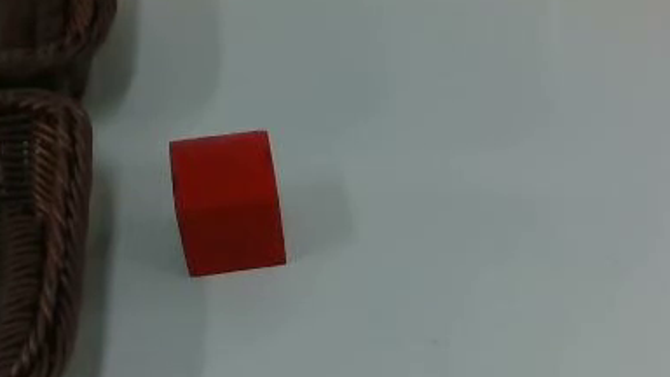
The physical width of the red cube comes out to 49 mm.
The distance from the camera to the red cube is 493 mm.
